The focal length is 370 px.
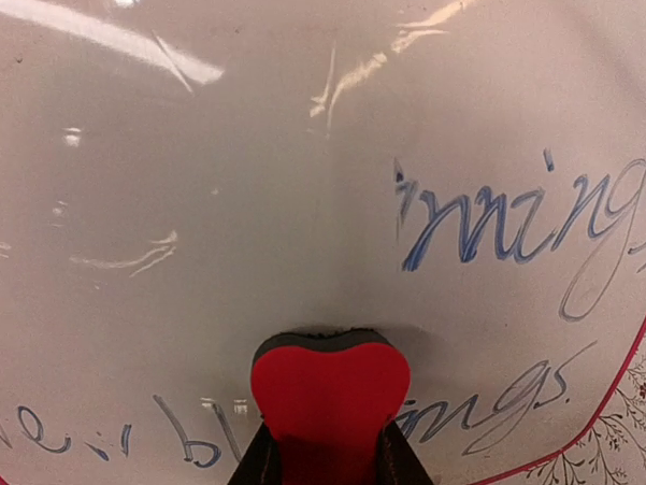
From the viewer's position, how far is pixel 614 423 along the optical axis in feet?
0.670

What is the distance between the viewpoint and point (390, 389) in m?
0.080

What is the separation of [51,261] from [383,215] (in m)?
0.087

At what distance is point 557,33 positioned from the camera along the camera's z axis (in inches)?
2.84

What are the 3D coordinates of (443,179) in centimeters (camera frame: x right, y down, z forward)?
(2.9, -1.5, 8.5)

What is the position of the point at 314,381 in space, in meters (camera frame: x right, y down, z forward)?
(-0.002, 0.031, 0.079)

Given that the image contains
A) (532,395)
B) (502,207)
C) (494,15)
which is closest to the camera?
(494,15)

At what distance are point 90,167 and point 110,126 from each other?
11mm

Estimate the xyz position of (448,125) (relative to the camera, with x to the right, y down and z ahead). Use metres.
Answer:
(0.029, -0.027, 0.079)

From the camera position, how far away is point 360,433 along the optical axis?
7.9 cm

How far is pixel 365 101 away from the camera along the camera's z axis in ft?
0.246

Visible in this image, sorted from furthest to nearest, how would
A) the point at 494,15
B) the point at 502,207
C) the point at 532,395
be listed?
the point at 532,395 > the point at 502,207 > the point at 494,15

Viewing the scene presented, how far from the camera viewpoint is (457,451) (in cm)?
13.7

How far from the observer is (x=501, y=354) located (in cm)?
11.4

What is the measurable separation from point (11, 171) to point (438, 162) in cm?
10.5

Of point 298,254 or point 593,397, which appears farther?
point 593,397

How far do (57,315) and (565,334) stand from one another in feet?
0.568

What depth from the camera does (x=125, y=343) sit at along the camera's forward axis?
3.57 inches

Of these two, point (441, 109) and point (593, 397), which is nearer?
point (441, 109)

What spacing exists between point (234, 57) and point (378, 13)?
0.032m

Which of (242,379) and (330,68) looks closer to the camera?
(330,68)

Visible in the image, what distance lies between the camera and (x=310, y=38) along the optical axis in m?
0.068

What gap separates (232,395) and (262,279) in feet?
0.139
